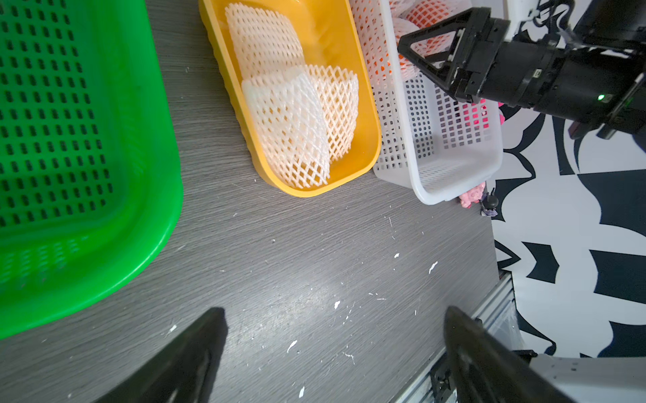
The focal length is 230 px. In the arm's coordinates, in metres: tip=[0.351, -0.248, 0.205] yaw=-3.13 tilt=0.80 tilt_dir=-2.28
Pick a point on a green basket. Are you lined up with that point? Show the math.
Green basket: at (91, 179)
Going straight down, the gripper lands at: (234, 258)
Offset right in the image ≈ -0.115 m
Offset up in the image ≈ 0.071 m
Image right, in the arm's axes = (cos(yaw), sin(yaw)) = (cos(-3.13), sin(-3.13)) = (-1.000, -0.012)
Image up, in the arm's axes = (-sin(yaw), cos(yaw)) = (0.012, -1.000)
Move = offset right * image right + offset up * image up = -0.115 * (-1.000, -0.012) + 0.071 * (0.012, -1.000) = (0.116, -0.070) m
New position = tip + move = (0.351, -0.248) + (0.116, -0.070) = (0.467, -0.318) m
Distance to move = sqrt(0.116^2 + (-0.070)^2) = 0.135 m
Lined up (within 0.02 m)? 0.135 >= 0.02, so no
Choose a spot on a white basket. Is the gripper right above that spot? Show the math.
White basket: at (456, 155)
Going straight down, the gripper lands at: (234, 258)
Offset right in the image ≈ 0.390 m
Offset up in the image ≈ 0.152 m
Image right, in the arm's axes = (cos(yaw), sin(yaw)) = (cos(-3.13), sin(-3.13)) = (-1.000, -0.012)
Image up, in the arm's axes = (-sin(yaw), cos(yaw)) = (0.012, -1.000)
Move = offset right * image right + offset up * image up = 0.390 * (-1.000, -0.012) + 0.152 * (0.012, -1.000) = (-0.388, -0.157) m
New position = tip + move = (0.351, -0.248) + (-0.388, -0.157) = (-0.037, -0.405) m
Distance to move = sqrt((-0.388)^2 + (-0.157)^2) = 0.419 m
Lined up (within 0.02 m)? 0.419 >= 0.02, so no
